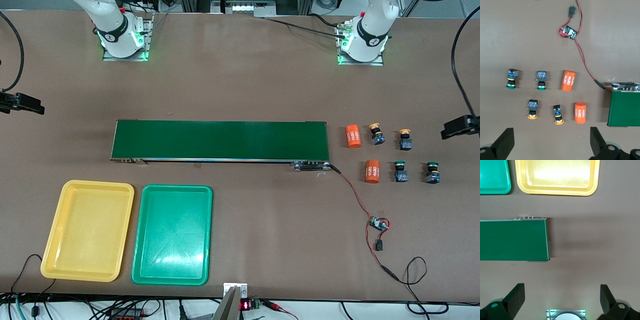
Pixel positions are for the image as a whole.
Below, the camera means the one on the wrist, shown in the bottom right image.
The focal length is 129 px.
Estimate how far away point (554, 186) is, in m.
0.449
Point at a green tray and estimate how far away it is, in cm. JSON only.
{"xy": [484, 176], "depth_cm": 44.4}
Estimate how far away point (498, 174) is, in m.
0.440
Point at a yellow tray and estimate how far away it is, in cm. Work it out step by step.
Location: (557, 176)
Opposite edges: (516, 178), (598, 178)
Apparent span = 598 − 516 = 82 px
Physical span ≈ 26.6 cm
Distance from the camera = focal length × physical span / apparent span = 129 × 26.6 / 82 = 41.8 cm
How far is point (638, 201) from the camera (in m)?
0.457
